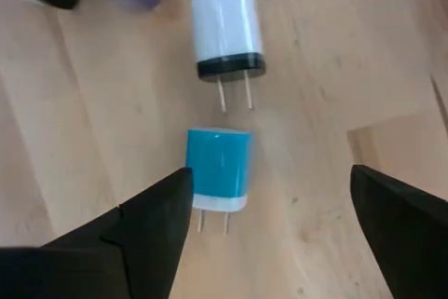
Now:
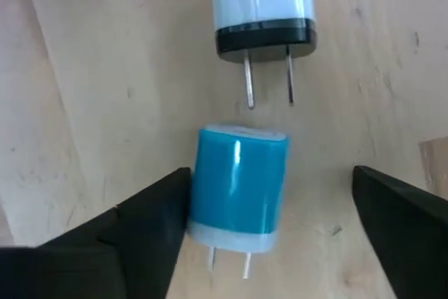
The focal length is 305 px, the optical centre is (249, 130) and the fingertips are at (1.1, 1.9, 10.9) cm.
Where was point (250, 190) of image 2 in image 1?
[226, 167]
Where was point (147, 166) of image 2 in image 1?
[154, 162]
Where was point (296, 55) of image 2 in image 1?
[252, 76]
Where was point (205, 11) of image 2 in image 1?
[188, 48]
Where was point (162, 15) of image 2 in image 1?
[160, 51]
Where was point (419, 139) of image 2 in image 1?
[346, 129]
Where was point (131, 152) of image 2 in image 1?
[142, 153]
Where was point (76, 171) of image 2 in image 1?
[101, 170]
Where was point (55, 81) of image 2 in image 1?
[83, 102]
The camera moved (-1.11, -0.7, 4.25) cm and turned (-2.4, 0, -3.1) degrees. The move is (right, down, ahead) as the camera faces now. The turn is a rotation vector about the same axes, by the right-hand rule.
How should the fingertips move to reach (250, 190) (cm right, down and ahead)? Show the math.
In image 1: (226, 167)
Lens distortion: small
Without the rotation = (226, 167) rotated by (2.4, 0, 3.1) degrees = (224, 153)
Parallax in y = 153 - 190 = -37 px
Pixels from centre = 153 - 130 = 23 px
Depth = (focal length * move down - pixels from centre * move ahead) / parallax = (305 * (-0.7) - 23 * 4.25) / (-37) = (-213.5 - 97.75) / (-37) = -311.25 / (-37) = 8.4 cm
Right of the camera = (x - centre x) * depth / focal length = (250 - 249) * 8.4 / 305 = 0.0 cm
Down from the camera = (y - centre y) * depth / focal length = (190 - 130) * 8.4 / 305 = 1.7 cm
Offset = (right, down, depth) - fingertips = (0.0, 1.7, 8.4) - (1.1, 1.9, 10.9) = (-1.1, -0.2, -2.5) cm
Is that point where the fingertips would close? maybe
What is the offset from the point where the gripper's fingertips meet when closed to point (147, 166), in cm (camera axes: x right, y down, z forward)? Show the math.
In image 1: (154, 162)
Lens distortion: small
Without the rotation = (154, 162) rotated by (2.4, 0, 3.1) degrees = (153, 144)
Parallax in y = 144 - 166 = -22 px
Pixels from centre = 144 - 130 = 14 px
Depth = (focal length * move down - pixels from centre * move ahead) / parallax = (305 * (-0.7) - 14 * 4.25) / (-22) = (-213.5 - 59.5) / (-22) = -273 / (-22) = 12.4 cm
Right of the camera = (x - centre x) * depth / focal length = (147 - 249) * 12.4 / 305 = -4.1 cm
Down from the camera = (y - centre y) * depth / focal length = (166 - 130) * 12.4 / 305 = 1.5 cm
Offset = (right, down, depth) - fingertips = (-4.1, 1.5, 12.4) - (1.1, 1.9, 10.9) = (-5.2, -0.4, 1.5) cm
Is that point where the fingertips would close? no
